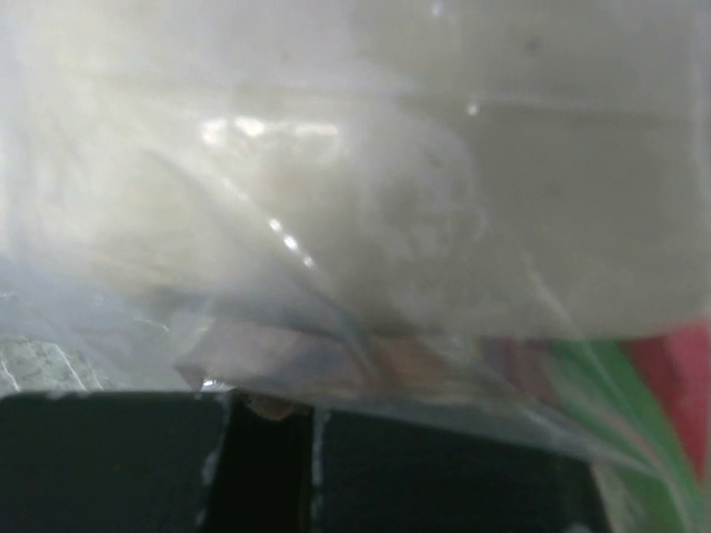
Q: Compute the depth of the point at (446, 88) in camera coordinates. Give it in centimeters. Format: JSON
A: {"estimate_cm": 14.9}
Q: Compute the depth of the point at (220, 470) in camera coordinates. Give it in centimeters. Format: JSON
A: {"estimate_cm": 3.6}
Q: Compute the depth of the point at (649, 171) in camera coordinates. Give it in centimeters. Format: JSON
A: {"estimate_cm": 15.2}
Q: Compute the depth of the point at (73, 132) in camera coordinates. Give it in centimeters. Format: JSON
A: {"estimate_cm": 17.9}
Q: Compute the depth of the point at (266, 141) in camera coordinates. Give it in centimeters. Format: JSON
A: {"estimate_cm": 16.8}
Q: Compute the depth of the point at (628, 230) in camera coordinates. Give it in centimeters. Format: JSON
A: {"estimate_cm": 15.9}
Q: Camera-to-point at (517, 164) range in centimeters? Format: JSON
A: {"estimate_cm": 15.2}
